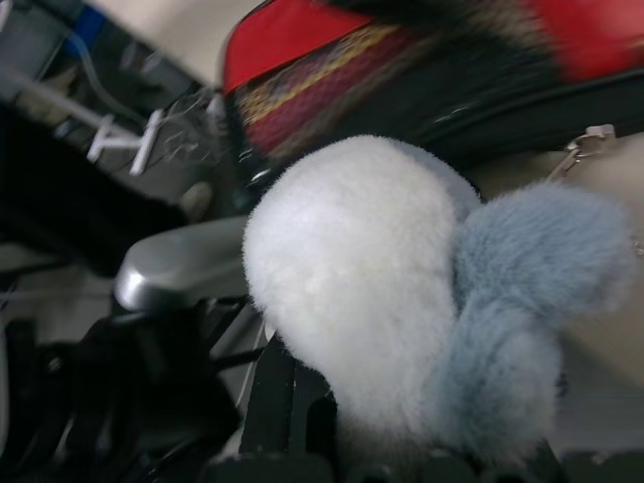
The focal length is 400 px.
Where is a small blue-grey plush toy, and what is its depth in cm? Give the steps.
Position in the image: (428, 299)
Edges: (246, 269), (558, 351)
Size in pixels = sqrt((558 - 246)**2 + (351 - 269)**2) = 323 px
Actual size ~ 4.8 cm
Distance = focal length * actual size / size in pixels = 400 * 4.8 / 323 = 5.9 cm
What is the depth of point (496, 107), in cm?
13.5
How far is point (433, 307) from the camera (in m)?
0.056
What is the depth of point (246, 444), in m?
0.064
